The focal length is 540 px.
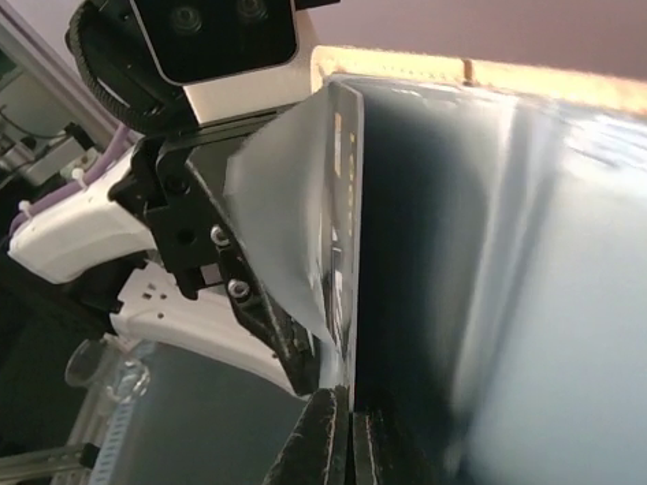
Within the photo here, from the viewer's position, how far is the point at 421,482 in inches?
2.46

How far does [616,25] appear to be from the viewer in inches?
21.95

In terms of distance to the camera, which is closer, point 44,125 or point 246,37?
point 246,37

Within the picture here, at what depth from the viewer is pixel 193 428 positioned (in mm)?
741

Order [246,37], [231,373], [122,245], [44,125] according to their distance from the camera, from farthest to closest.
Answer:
[44,125] → [231,373] → [122,245] → [246,37]

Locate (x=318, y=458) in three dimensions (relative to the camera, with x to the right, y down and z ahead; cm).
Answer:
(-0.1, 2.8, 7.0)

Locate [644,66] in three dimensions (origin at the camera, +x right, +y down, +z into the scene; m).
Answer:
(0.367, -0.201, 0.587)

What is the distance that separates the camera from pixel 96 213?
0.356 metres

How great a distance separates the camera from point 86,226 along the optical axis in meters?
0.375

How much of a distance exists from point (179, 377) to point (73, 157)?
385mm

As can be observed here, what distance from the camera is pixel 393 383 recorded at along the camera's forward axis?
4.11 inches

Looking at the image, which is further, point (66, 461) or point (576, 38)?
point (66, 461)

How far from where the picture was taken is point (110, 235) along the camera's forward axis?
373 mm

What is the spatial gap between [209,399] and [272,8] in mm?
687

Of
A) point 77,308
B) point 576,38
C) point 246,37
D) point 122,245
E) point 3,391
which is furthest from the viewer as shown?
point 3,391

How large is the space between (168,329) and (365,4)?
1.281ft

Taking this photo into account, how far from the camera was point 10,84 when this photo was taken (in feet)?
2.564

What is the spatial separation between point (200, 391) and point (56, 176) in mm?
409

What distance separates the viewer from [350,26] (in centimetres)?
59.1

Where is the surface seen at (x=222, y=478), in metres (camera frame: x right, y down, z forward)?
(-0.122, 0.286, 0.662)

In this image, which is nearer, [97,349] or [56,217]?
[56,217]

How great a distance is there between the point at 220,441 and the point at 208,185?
60.5cm

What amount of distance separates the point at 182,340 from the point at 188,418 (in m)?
0.326
